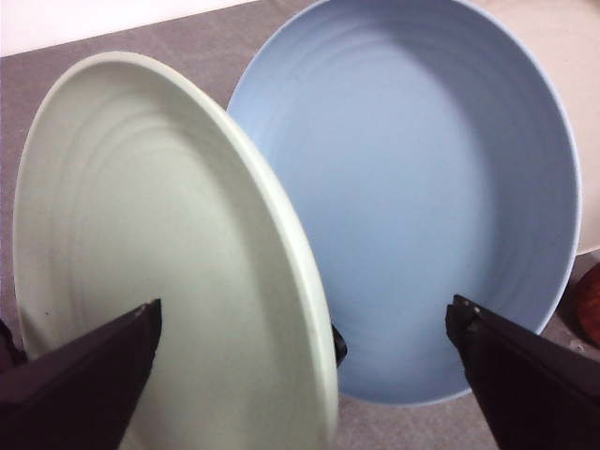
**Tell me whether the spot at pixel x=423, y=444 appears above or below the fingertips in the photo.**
Below.

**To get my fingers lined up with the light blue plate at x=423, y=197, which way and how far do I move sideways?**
Right 5.6 centimetres.

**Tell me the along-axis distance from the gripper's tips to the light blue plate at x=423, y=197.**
8.3 centimetres.

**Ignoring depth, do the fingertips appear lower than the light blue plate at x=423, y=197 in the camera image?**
Yes.

